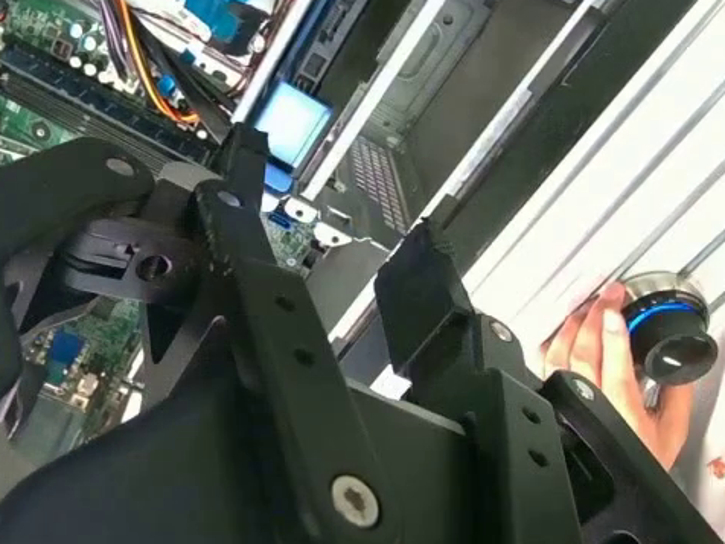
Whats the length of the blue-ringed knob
Approximately 7.8 cm.
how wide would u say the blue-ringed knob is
About 5.5 cm across.
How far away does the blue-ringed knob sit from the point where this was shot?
It's roughly 39.7 cm from the lens.
